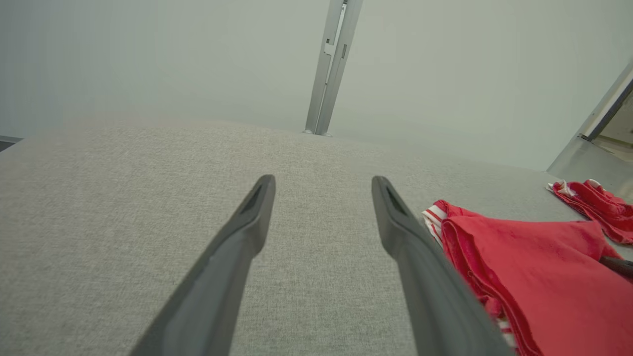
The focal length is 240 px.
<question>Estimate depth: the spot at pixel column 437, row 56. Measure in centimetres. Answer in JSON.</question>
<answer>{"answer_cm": 67.8}</answer>
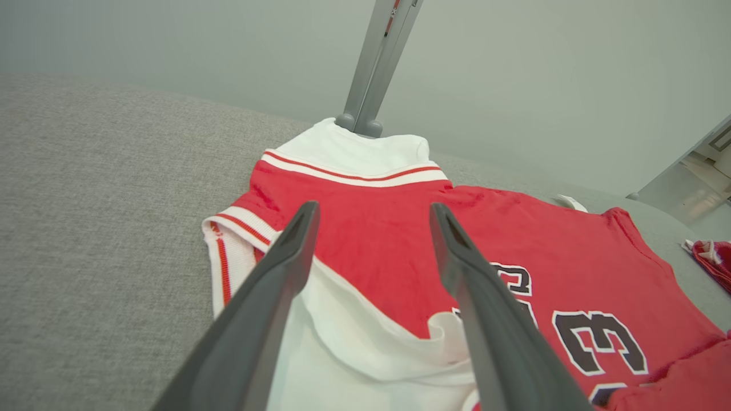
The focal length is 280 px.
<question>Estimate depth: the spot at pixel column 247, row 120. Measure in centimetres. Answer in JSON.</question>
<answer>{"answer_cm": 26.2}</answer>
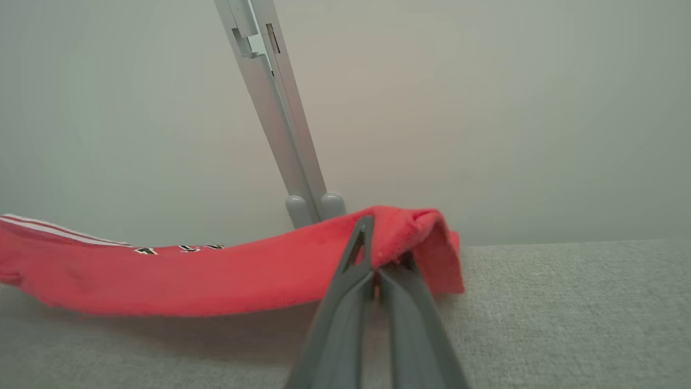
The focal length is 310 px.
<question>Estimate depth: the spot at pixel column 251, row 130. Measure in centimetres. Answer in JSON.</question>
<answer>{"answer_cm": 50.7}</answer>
